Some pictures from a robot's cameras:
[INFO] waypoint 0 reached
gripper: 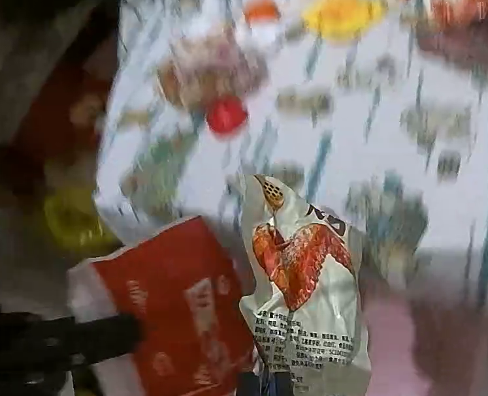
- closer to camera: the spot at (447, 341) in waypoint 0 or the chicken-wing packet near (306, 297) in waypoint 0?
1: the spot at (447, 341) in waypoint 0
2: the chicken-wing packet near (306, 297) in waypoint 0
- 2: the chicken-wing packet near (306, 297) in waypoint 0
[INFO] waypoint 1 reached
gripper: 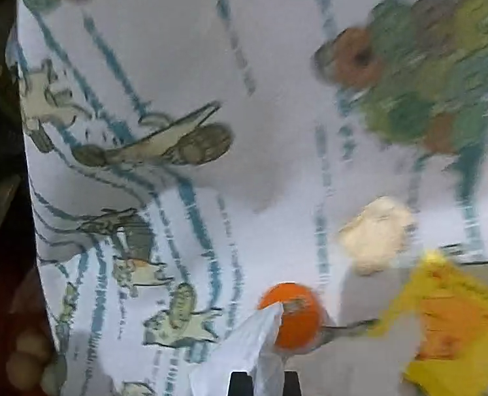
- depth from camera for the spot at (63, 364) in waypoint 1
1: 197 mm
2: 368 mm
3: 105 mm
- 1: 197 mm
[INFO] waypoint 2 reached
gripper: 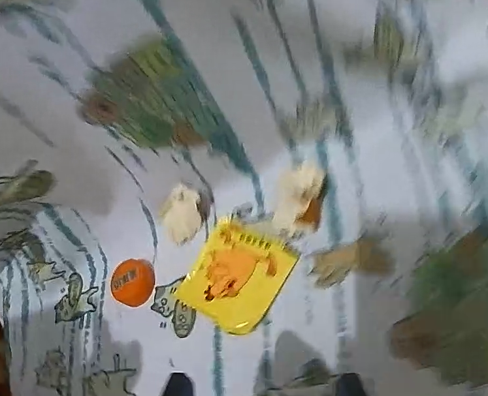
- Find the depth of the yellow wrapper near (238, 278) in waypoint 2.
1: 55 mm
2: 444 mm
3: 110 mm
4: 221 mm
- 4: 221 mm
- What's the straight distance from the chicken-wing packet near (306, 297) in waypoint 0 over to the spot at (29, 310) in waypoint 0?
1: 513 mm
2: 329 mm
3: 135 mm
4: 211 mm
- 1: 513 mm
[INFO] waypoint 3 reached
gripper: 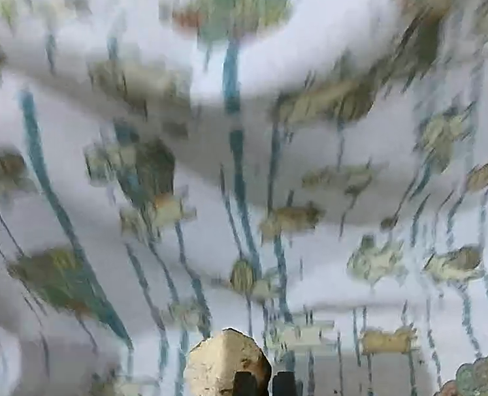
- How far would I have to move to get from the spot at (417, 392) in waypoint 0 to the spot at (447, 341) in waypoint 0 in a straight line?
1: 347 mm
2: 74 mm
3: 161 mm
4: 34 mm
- 2: 74 mm
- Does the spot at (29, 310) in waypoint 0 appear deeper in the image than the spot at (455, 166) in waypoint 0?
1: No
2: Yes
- 2: Yes
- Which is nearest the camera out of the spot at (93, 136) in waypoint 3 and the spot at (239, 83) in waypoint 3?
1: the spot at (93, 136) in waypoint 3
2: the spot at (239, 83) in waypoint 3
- 2: the spot at (239, 83) in waypoint 3
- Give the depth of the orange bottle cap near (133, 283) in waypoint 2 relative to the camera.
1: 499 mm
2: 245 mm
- 2: 245 mm
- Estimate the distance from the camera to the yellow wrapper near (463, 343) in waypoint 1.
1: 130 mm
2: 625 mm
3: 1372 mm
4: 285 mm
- 1: 130 mm
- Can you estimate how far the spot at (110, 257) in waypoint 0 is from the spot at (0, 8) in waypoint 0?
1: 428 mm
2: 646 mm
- 2: 646 mm
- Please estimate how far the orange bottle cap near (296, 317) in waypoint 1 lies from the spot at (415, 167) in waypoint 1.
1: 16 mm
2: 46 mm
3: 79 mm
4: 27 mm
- 3: 79 mm
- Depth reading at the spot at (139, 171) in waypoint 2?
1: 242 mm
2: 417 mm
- 1: 242 mm
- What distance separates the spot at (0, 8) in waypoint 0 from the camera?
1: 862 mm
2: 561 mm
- 2: 561 mm
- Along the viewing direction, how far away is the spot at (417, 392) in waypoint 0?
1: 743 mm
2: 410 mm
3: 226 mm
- 2: 410 mm
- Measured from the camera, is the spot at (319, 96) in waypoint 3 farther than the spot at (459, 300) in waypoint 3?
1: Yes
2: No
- 2: No
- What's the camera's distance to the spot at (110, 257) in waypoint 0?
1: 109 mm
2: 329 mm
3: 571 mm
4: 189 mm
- 4: 189 mm
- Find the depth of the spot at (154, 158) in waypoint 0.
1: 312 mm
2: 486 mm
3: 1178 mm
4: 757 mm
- 1: 312 mm
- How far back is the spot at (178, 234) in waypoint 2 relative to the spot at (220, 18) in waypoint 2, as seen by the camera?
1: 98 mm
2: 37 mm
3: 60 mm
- 1: 98 mm
